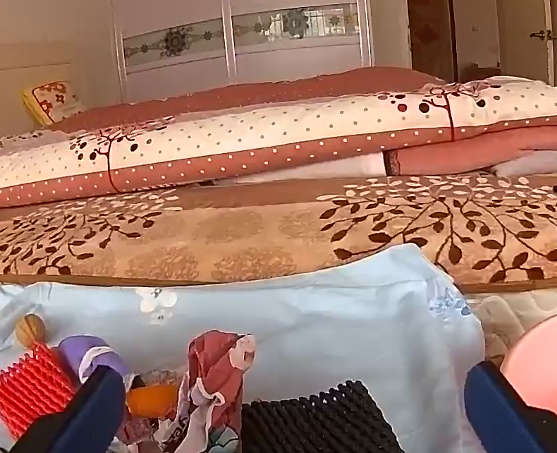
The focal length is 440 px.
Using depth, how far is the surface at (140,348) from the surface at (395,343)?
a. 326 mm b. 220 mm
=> b
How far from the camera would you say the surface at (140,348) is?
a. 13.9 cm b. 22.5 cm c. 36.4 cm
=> c
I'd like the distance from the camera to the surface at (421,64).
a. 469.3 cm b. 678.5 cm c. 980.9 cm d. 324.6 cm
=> d
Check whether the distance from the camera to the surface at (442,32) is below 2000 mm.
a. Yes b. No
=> b
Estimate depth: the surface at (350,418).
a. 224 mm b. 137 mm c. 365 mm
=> a
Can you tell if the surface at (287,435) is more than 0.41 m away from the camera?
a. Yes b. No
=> b
